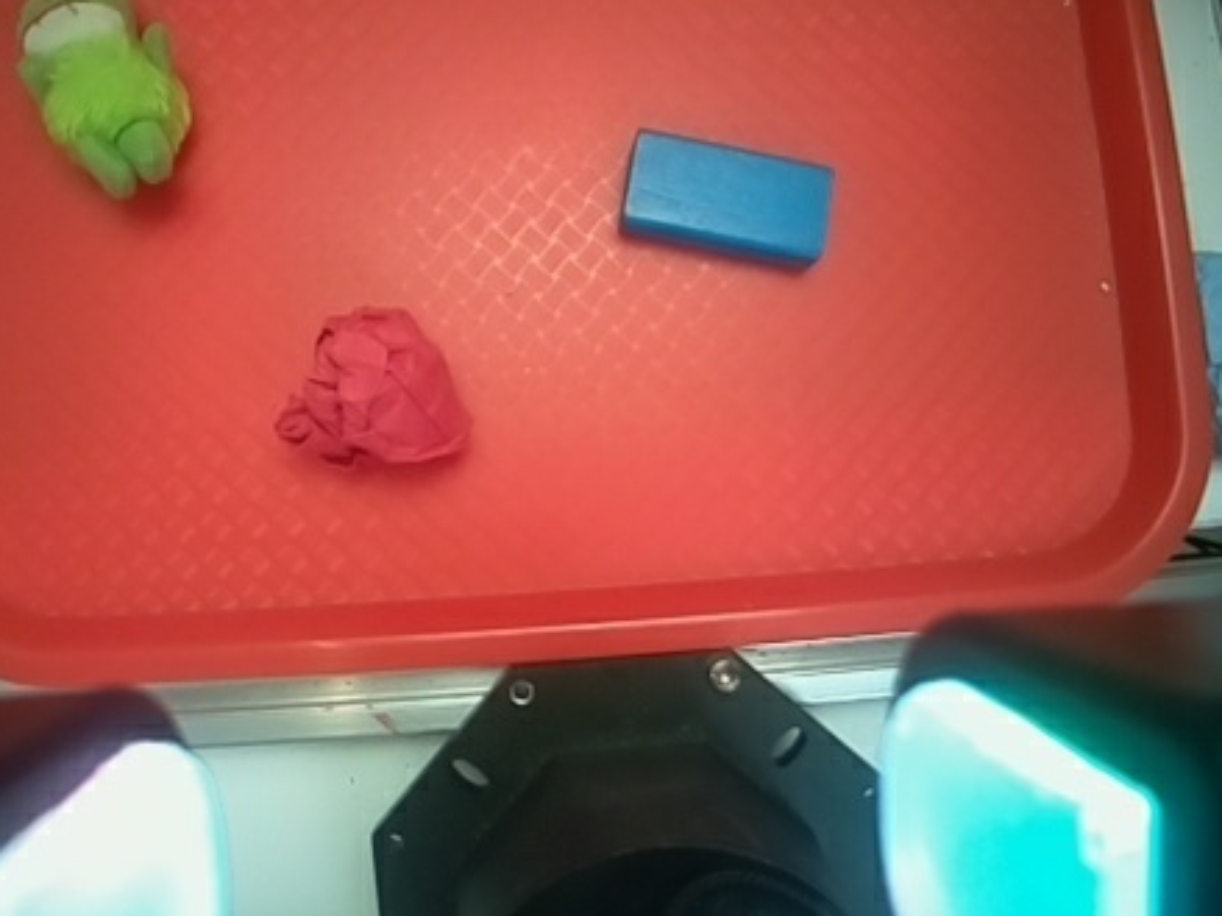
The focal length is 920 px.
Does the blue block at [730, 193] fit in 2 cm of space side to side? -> no
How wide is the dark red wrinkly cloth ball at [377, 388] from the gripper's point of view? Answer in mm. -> around 41 mm
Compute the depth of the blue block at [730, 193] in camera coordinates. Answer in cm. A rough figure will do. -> around 27 cm
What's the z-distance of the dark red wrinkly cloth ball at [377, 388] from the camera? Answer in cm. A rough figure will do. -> around 24 cm
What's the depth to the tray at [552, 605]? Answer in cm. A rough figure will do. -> around 27 cm
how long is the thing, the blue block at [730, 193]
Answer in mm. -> around 60 mm
